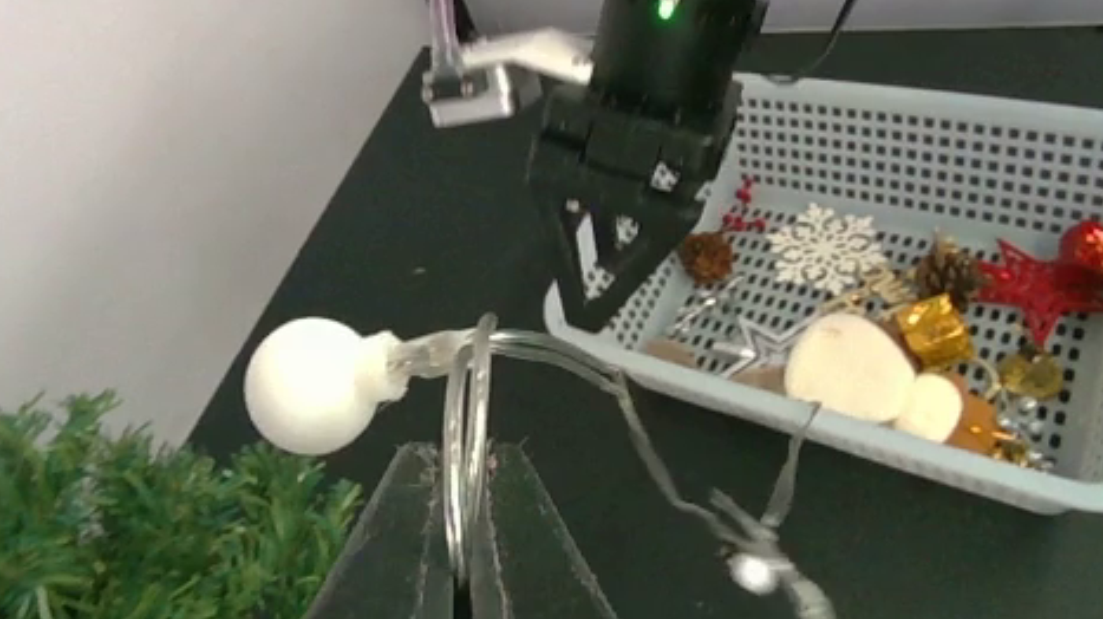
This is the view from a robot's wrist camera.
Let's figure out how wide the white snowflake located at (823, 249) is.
Around 8.4 cm.
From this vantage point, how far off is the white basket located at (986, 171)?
Around 62.9 cm.
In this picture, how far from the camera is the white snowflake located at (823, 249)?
Around 69.0 cm.
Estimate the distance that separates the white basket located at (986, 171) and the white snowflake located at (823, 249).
Around 12.2 cm.
